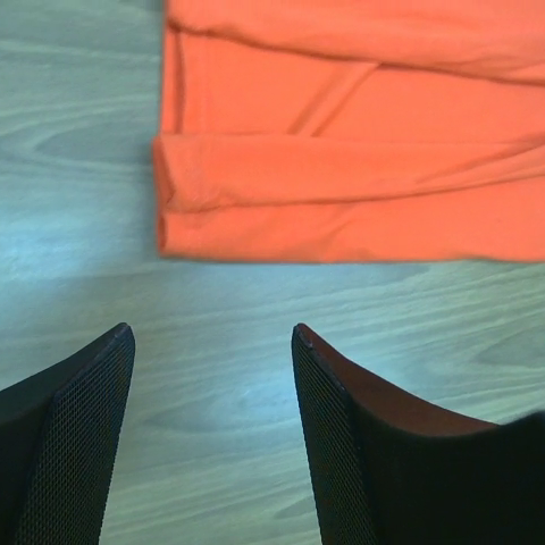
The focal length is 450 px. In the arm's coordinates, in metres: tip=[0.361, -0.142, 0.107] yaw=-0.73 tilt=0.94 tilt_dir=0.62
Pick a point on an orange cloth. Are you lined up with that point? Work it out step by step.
Orange cloth: at (335, 130)
Going straight down, the gripper lands at: (168, 319)
Gap right in the picture ≈ 0.096 m
Gap up in the picture ≈ 0.109 m
Picture right, in the arm's axes = (cos(yaw), sin(yaw)) = (cos(-0.73), sin(-0.73)) = (0.745, -0.667)
Picture up, in the arm's axes = (-sin(yaw), cos(yaw)) = (0.667, 0.745)
Move = gap right × picture right + gap up × picture up = 0.096 × (0.745, -0.667) + 0.109 × (0.667, 0.745) = (0.144, 0.017) m
Target = tip + move = (0.361, -0.142) + (0.144, 0.017) = (0.505, -0.125) m
Length of the move = √(0.144² + 0.017²) = 0.145 m
Lined up (within 0.02 m)? 0.145 ≥ 0.02, so no
